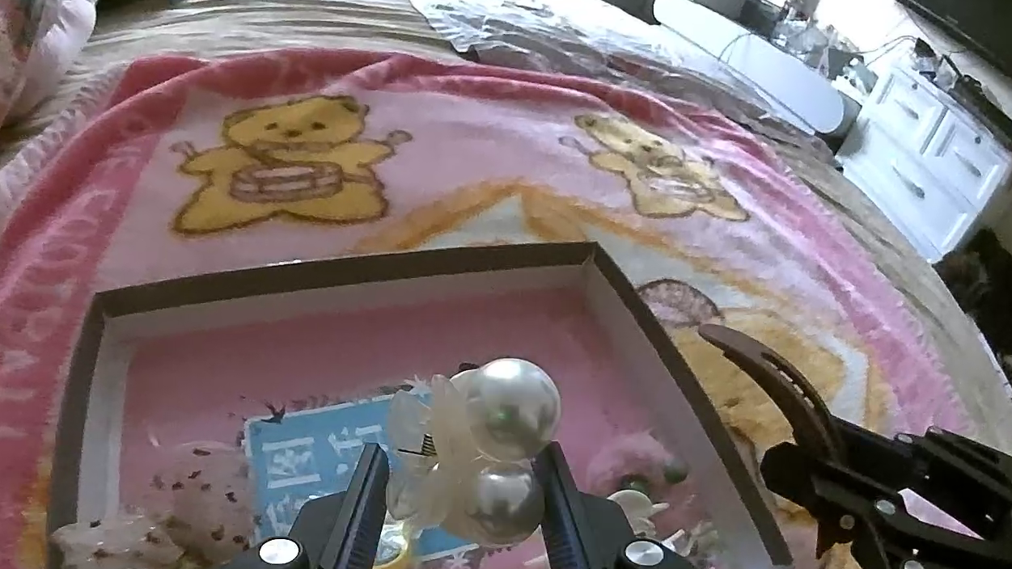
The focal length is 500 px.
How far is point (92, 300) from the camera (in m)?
0.208
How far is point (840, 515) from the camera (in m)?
0.112
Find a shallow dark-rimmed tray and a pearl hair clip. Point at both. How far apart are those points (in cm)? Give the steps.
Shallow dark-rimmed tray: at (640, 314), depth ≈ 27.7 cm
Pearl hair clip: at (501, 448), depth ≈ 10.5 cm
Offset across the image ≈ 10.4 cm
Depth offset = 27.7 − 10.5 = 17.2 cm
Total distance = √(offset across the image² + depth offset²) = √(10.4² + 17.2²) = 20.1 cm
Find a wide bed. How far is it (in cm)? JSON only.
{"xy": [298, 6], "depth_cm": 74.0}
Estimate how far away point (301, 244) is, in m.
0.313
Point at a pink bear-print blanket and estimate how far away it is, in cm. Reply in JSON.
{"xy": [78, 278], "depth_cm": 25.9}
